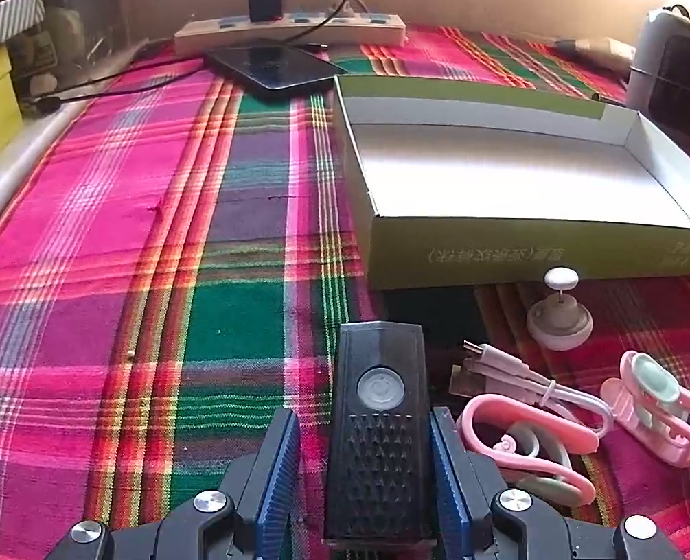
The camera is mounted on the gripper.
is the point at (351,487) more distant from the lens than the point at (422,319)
nope
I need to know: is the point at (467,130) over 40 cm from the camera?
nope
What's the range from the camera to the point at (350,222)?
19.3 cm
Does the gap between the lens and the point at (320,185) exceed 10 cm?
yep
